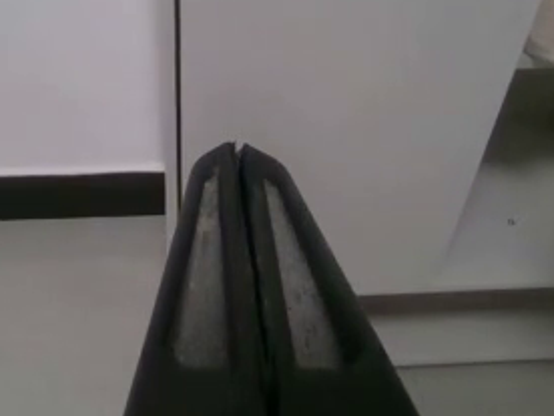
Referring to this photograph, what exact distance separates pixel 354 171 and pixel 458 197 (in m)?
0.118

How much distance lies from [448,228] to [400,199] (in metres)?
0.074

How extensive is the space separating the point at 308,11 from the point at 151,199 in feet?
1.861

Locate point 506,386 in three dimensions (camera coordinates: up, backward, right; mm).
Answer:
(-230, -899, 292)

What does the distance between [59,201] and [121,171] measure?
109mm

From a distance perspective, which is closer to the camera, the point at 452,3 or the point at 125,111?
the point at 452,3

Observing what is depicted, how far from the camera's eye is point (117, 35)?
2.725 ft

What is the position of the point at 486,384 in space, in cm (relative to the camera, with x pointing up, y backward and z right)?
(-22.8, -89.7, 26.6)

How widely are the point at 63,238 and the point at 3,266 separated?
100mm

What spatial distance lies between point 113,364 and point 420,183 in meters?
0.455

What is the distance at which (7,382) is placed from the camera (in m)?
0.801

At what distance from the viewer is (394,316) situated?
0.906m

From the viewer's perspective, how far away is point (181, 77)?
498 millimetres

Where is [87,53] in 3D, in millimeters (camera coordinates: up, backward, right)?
(204, -839, -251)

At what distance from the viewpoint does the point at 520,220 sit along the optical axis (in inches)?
34.40

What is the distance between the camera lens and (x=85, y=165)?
3.137 feet

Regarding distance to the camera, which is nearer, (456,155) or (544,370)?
(456,155)

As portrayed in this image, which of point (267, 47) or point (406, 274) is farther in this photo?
point (406, 274)

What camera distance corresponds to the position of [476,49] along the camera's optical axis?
561 millimetres

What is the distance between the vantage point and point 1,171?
3.060ft

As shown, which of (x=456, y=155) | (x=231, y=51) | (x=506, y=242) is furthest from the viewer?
(x=506, y=242)

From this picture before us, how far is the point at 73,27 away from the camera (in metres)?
0.812

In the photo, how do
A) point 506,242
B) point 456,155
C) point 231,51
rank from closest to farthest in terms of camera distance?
1. point 231,51
2. point 456,155
3. point 506,242
